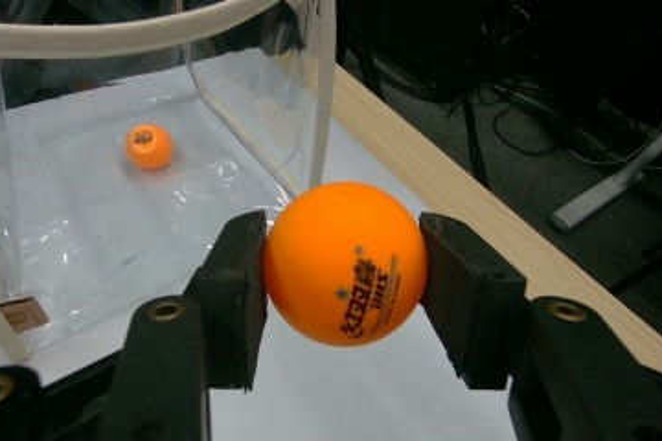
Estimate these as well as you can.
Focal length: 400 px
true width of the orange ball at (x=149, y=142) - 4 centimetres.
